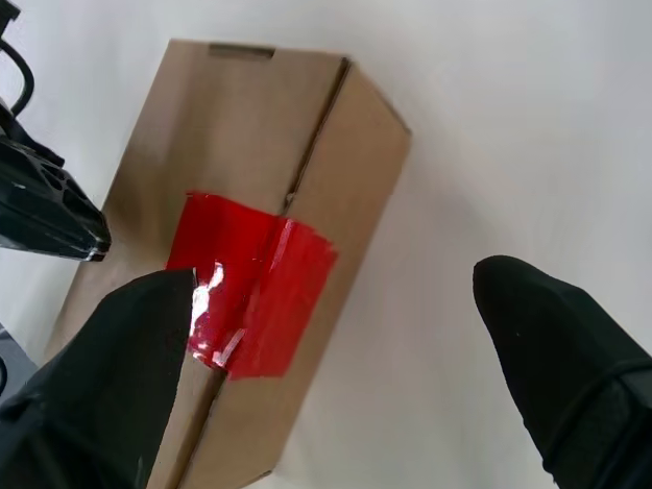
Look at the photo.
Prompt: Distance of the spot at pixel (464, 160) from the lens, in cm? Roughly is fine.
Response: Maybe 16 cm.

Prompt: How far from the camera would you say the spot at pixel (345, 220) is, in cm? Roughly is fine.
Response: About 15 cm.

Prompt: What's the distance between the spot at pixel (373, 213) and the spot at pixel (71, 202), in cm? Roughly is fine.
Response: roughly 11 cm

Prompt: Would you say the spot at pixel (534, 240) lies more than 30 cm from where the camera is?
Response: Nope

